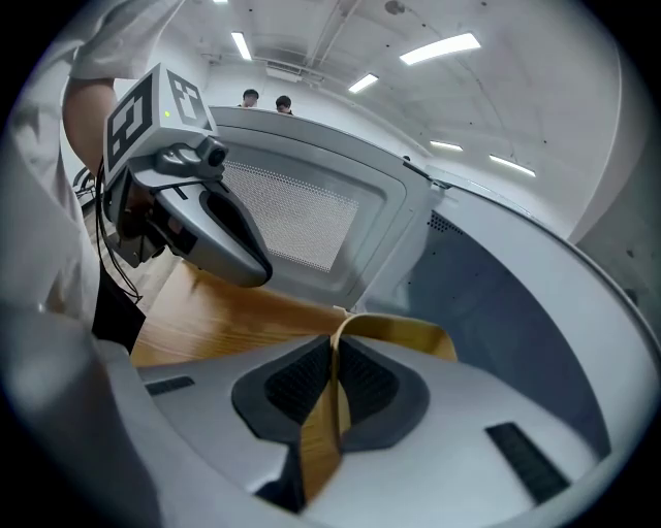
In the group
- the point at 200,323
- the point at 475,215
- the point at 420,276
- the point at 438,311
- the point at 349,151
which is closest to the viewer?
the point at 475,215

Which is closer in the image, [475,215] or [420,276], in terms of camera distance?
[475,215]

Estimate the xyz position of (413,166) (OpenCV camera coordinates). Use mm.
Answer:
(81, -95, 136)

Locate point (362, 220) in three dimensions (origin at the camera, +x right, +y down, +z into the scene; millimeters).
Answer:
(33, -48, 184)

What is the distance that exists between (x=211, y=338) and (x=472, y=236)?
31.4 cm

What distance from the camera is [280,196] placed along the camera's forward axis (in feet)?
0.571

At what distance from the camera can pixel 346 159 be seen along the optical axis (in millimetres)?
139

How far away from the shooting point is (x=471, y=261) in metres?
0.209

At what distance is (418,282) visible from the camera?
0.243 m

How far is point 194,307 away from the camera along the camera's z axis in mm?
183

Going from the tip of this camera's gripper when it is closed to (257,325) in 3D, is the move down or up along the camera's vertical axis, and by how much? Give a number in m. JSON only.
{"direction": "down", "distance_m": 0.044}

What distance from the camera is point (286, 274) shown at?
0.240m

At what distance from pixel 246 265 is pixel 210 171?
0.096m

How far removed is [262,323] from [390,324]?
178 millimetres

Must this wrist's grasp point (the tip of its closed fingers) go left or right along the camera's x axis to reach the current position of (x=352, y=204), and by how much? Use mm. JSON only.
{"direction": "right", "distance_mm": 28}

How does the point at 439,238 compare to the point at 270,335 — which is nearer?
the point at 439,238

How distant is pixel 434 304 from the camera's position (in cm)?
27.0

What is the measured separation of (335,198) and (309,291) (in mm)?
152

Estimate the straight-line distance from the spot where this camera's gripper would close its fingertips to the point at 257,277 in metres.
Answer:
0.067

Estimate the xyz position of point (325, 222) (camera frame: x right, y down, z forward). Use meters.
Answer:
(-0.012, -0.046, 0.191)

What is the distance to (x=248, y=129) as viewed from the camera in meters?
0.122

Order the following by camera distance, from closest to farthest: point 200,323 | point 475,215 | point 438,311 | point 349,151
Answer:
1. point 475,215
2. point 349,151
3. point 200,323
4. point 438,311

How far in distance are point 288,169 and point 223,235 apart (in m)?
0.102

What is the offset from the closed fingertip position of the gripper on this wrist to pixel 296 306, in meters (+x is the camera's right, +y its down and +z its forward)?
(-0.056, 0.026, 0.139)

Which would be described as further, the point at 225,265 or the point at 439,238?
the point at 439,238

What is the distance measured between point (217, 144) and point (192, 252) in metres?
0.092

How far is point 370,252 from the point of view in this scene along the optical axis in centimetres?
20.2
